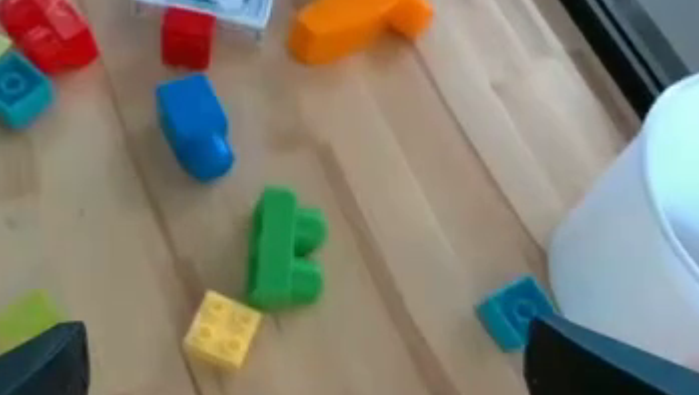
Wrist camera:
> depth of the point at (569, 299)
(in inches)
Approximately 15.8 inches.
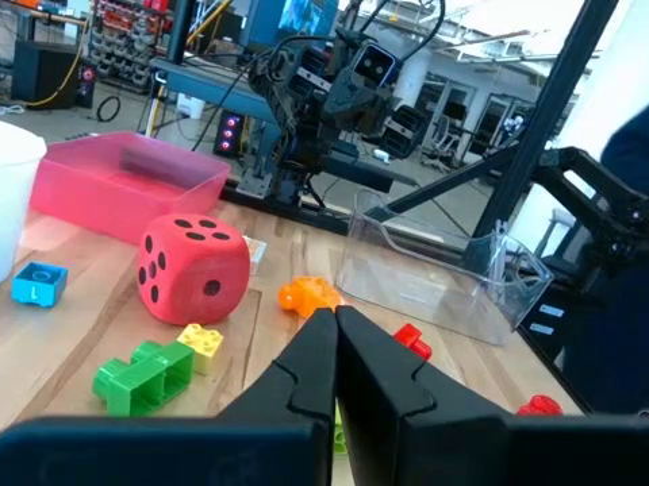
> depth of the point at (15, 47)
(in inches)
Approximately 140.1 inches.
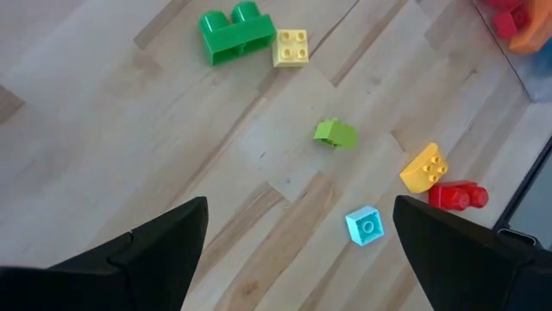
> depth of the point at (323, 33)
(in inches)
Approximately 11.9 inches.
